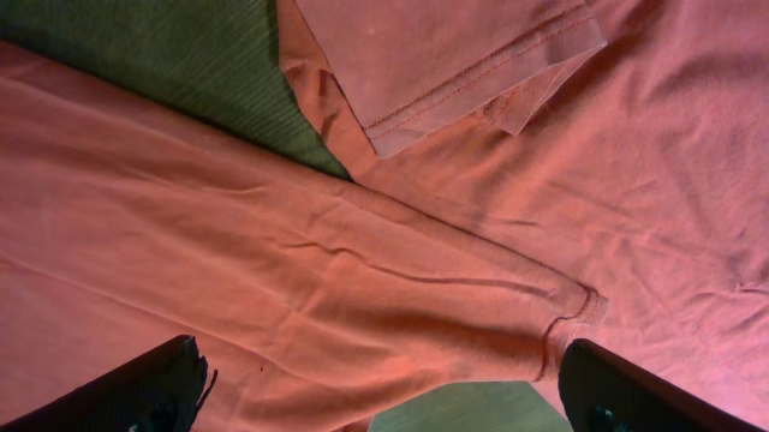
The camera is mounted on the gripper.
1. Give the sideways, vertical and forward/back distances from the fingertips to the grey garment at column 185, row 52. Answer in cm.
Left by 9.4 cm, up by 6.5 cm, forward by 12.8 cm
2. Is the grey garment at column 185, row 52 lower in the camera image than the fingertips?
No
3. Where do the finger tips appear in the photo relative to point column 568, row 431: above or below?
Above
